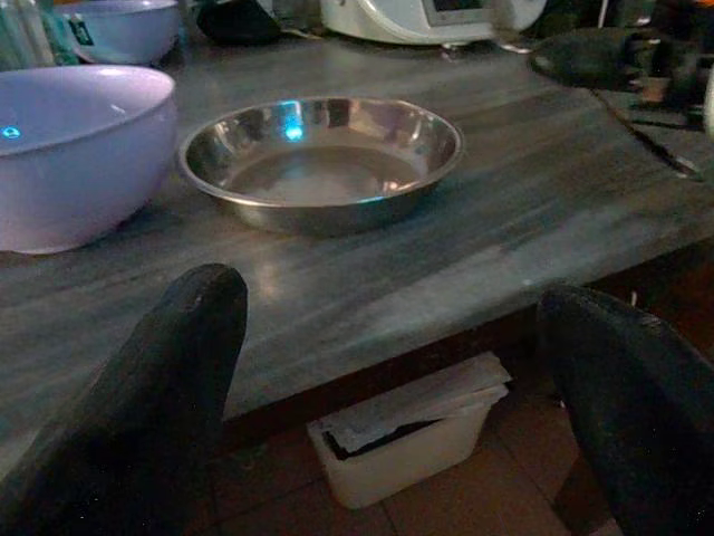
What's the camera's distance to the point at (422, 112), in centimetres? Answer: Roughly 27.9 cm.
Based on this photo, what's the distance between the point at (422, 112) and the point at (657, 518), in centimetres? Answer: About 25.1 cm apart.
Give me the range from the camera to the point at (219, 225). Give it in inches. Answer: Around 9.2 in.
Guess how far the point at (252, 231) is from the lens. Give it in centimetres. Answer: Somewhere near 22.8 cm.
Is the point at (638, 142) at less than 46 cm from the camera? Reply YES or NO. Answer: YES
